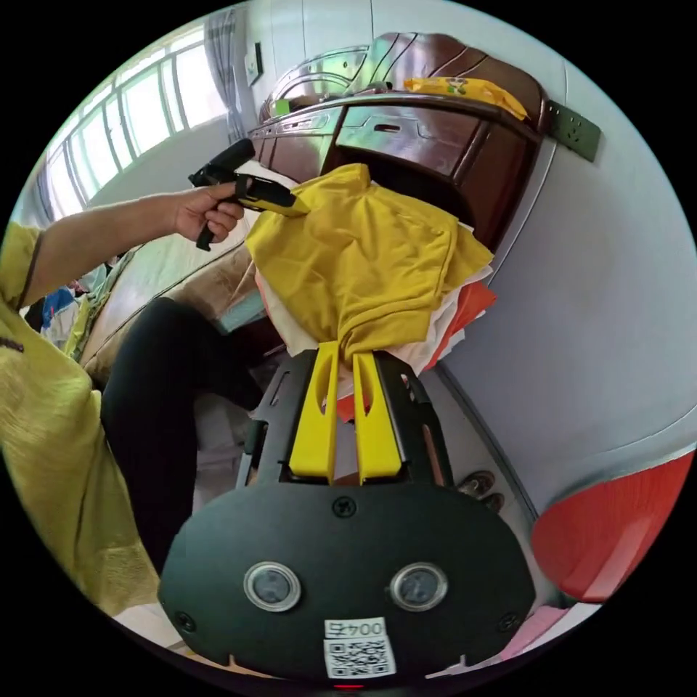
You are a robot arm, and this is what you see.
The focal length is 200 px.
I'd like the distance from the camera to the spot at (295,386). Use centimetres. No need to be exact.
9

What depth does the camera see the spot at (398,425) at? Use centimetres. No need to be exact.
7

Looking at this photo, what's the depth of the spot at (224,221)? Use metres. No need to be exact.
0.21

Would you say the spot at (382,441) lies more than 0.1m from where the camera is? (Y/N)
N

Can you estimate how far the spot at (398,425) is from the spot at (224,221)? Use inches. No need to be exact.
12

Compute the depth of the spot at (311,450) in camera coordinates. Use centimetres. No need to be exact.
6

